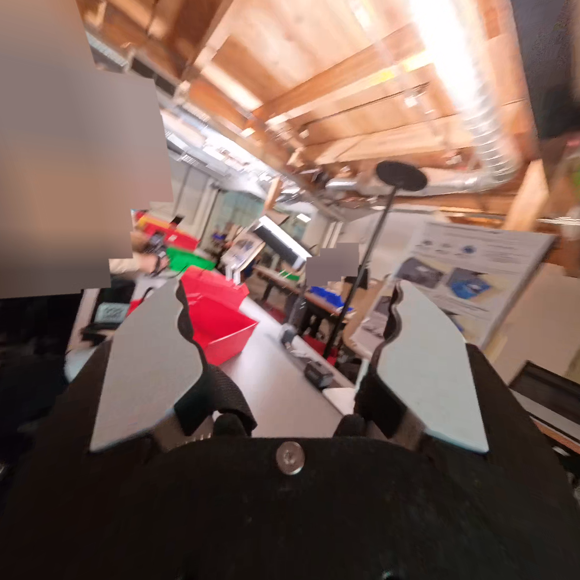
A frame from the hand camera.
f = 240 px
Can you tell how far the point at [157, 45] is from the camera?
3776 millimeters.
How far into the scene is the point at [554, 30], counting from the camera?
1323 millimeters.
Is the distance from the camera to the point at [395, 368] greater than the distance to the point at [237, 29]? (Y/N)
N.
